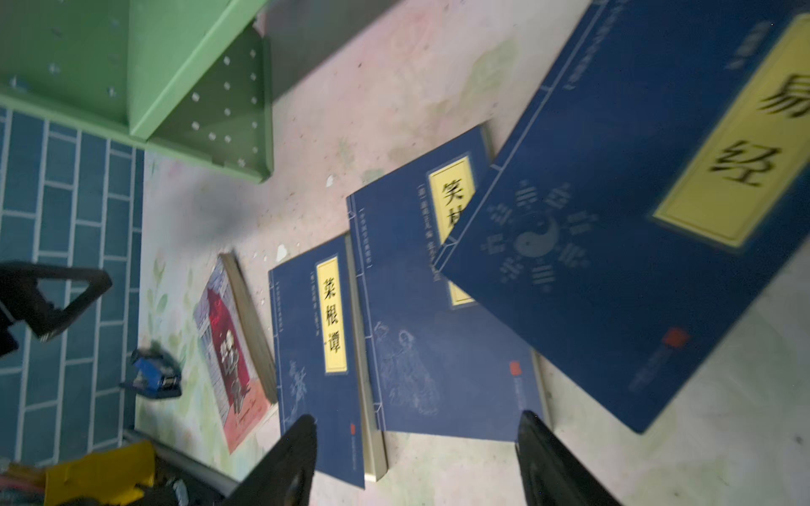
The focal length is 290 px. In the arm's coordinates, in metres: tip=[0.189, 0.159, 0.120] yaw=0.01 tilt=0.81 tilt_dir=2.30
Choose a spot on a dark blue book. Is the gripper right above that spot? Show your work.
Dark blue book: at (634, 220)
Spot straight below the gripper: (500, 367)
Error right in the image ≈ 0.069 m
Error up in the image ≈ 0.073 m
Image right, in the arm's axes = (cos(yaw), sin(yaw)) = (cos(0.01), sin(0.01)) = (1.000, 0.010)
Image up, in the arm's axes = (-sin(yaw), cos(yaw)) = (-0.010, 1.000)
Move = error right * image right + error up * image up = 0.069 * (1.000, 0.010) + 0.073 * (-0.010, 1.000) = (0.068, 0.074) m
Target = tip + move = (0.189, 0.159) + (0.068, 0.074) = (0.257, 0.233) m
Length of the move = sqrt(0.068^2 + 0.074^2) = 0.100 m
Lined up (within 0.02 m)? 0.100 >= 0.02, so no
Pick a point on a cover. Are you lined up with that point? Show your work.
Cover: at (243, 405)
Spot straight below the gripper: (500, 367)
Error right in the image ≈ -0.299 m
Error up in the image ≈ -0.074 m
Image right, in the arm's axes = (cos(yaw), sin(yaw)) = (cos(0.01), sin(0.01)) = (1.000, 0.010)
Image up, in the arm's axes = (-sin(yaw), cos(yaw)) = (-0.010, 1.000)
Move = error right * image right + error up * image up = -0.299 * (1.000, 0.010) + (-0.074) * (-0.010, 1.000) = (-0.298, -0.077) m
Target = tip + move = (0.189, 0.159) + (-0.298, -0.077) = (-0.109, 0.082) m
Length of the move = sqrt((-0.298)^2 + (-0.077)^2) = 0.308 m
Lined up (within 0.02 m)? 0.308 >= 0.02, so no
